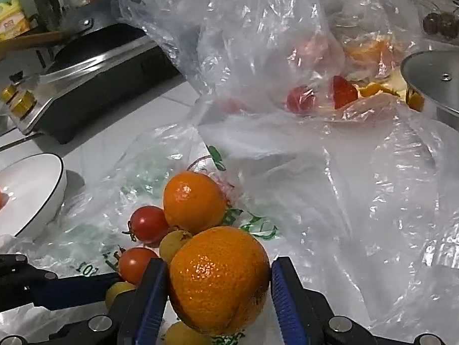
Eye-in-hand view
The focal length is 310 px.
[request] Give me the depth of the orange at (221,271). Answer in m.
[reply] 0.107
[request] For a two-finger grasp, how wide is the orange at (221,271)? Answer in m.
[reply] 0.038
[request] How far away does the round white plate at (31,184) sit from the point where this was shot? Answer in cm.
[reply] 32.7
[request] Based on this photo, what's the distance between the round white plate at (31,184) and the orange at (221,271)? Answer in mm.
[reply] 318
